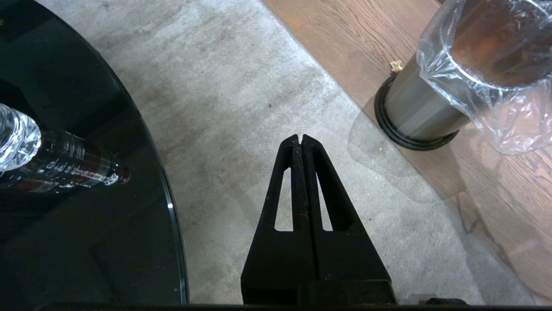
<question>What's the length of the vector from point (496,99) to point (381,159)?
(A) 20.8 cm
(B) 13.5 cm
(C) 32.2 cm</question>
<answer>(C) 32.2 cm</answer>
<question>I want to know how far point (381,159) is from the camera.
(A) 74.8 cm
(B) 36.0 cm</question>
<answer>(A) 74.8 cm</answer>
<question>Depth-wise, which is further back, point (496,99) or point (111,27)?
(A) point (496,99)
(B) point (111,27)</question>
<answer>(B) point (111,27)</answer>
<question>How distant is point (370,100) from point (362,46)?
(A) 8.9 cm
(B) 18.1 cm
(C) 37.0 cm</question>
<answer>(B) 18.1 cm</answer>
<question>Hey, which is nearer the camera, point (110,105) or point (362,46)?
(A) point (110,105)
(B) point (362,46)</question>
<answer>(A) point (110,105)</answer>
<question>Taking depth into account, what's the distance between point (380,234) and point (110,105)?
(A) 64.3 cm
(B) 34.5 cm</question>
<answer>(A) 64.3 cm</answer>
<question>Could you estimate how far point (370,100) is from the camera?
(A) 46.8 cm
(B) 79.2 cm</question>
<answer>(B) 79.2 cm</answer>
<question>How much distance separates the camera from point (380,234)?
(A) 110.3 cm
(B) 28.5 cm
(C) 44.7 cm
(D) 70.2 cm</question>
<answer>(D) 70.2 cm</answer>
